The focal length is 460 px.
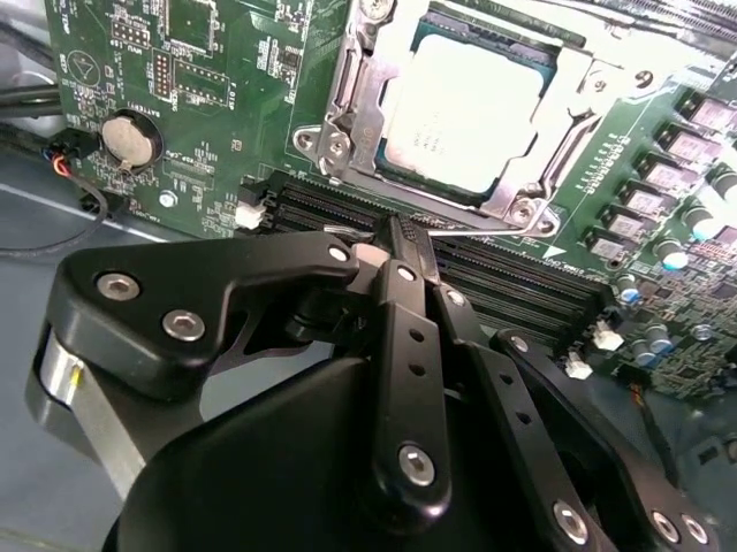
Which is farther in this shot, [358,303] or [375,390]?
[358,303]

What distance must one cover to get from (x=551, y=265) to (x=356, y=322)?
0.101 m

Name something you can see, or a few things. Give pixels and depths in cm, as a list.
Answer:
- cpu (478,108): 14.2 cm

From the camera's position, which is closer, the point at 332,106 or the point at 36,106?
the point at 332,106

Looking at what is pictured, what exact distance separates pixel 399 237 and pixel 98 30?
0.415ft

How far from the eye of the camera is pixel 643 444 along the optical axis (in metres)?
0.188

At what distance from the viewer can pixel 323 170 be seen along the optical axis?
0.168 meters

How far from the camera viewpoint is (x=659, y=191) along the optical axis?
15.2 centimetres

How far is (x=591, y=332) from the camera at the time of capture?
181 millimetres

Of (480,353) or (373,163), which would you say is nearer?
(480,353)

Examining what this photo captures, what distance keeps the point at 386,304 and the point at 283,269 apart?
0.080 ft

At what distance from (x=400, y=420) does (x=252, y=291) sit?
0.042m

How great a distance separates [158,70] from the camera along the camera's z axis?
161 millimetres

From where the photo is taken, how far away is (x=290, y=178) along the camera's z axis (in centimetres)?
17.5

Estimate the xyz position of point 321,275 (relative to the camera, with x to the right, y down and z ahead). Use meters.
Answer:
(-0.011, 0.001, 0.110)

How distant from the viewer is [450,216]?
17.4 centimetres

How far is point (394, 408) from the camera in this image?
0.073m

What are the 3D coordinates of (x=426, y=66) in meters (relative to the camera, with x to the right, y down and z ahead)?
(0.018, -0.062, 0.137)
